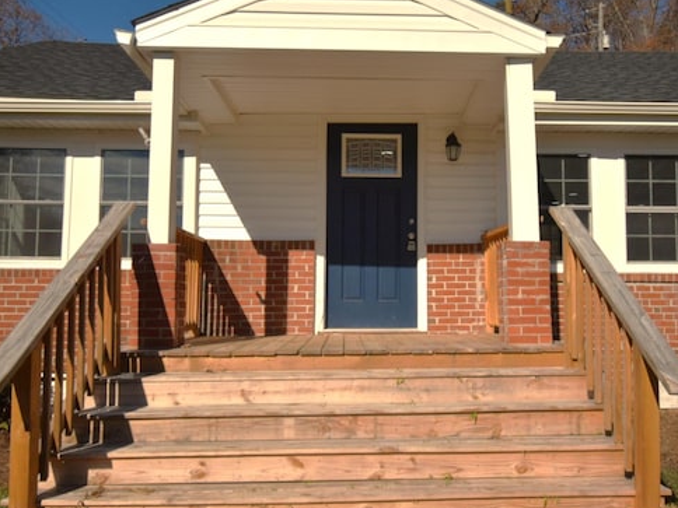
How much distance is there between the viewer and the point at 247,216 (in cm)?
656

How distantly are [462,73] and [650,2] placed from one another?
56.3ft

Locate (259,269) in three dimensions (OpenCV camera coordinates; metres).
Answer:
(-0.81, 0.16, 6.48)

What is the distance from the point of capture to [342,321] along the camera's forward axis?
6.47m

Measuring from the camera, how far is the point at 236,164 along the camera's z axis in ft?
21.7

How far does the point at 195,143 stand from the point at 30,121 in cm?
164

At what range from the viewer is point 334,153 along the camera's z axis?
21.6 ft

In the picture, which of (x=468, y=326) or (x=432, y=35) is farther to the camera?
(x=468, y=326)

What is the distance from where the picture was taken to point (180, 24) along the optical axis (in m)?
4.66

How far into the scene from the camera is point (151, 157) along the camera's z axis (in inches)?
184

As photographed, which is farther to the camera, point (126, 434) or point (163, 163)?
point (163, 163)

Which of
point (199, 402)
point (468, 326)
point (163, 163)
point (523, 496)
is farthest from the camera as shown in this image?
point (468, 326)

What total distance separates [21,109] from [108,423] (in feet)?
13.2

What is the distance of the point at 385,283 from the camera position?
255 inches

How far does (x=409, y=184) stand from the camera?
6.55 m

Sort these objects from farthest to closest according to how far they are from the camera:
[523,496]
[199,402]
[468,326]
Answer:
[468,326] → [199,402] → [523,496]

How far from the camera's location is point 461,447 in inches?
134

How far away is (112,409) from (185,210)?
3.07 meters

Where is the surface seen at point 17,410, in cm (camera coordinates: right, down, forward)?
(-153, 75, 305)

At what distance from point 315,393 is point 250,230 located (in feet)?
9.74

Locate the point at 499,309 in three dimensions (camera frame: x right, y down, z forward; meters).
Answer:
(1.31, 0.46, 5.15)

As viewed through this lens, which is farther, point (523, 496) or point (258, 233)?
point (258, 233)

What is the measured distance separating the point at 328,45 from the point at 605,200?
357cm
